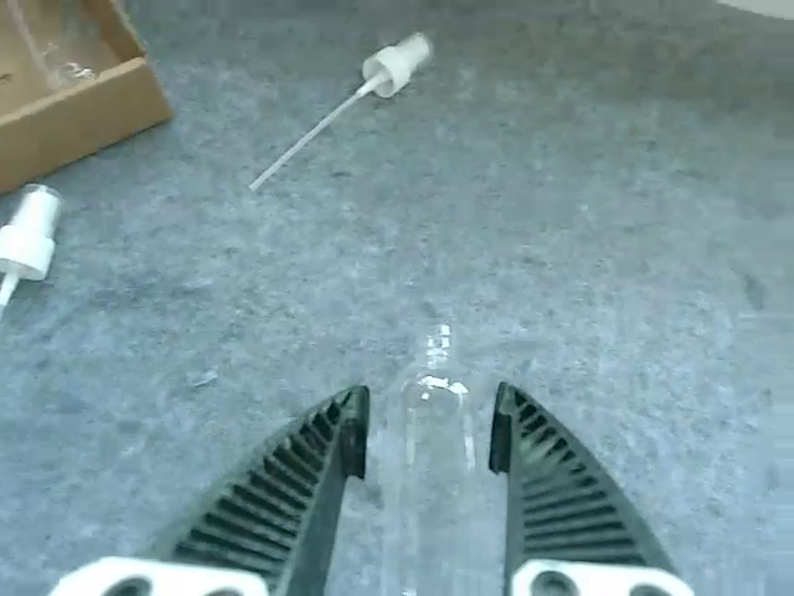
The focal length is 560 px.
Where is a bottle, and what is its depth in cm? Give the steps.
Location: (431, 466)
Opposite edges: (385, 460), (478, 460)
Apparent size = 478 - 385 = 93 px
Real size ≈ 4.1 cm
Depth = focal length * real size / apparent size = 560 * 4.1 / 93 = 24.7 cm
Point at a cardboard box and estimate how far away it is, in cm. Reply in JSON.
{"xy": [51, 127], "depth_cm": 25.7}
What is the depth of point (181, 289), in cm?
26.4
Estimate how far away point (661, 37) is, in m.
0.370
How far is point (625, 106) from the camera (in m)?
0.343
